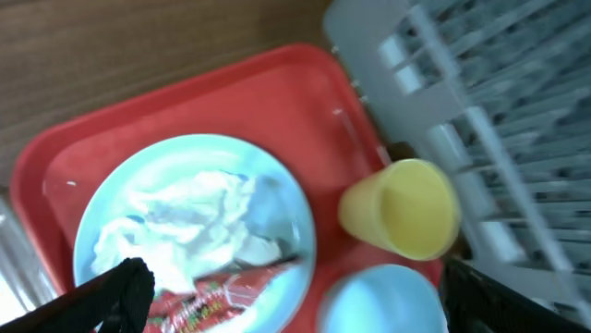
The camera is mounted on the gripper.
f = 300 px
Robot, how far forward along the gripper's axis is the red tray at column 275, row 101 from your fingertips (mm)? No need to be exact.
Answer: 221 mm
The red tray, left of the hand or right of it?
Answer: left
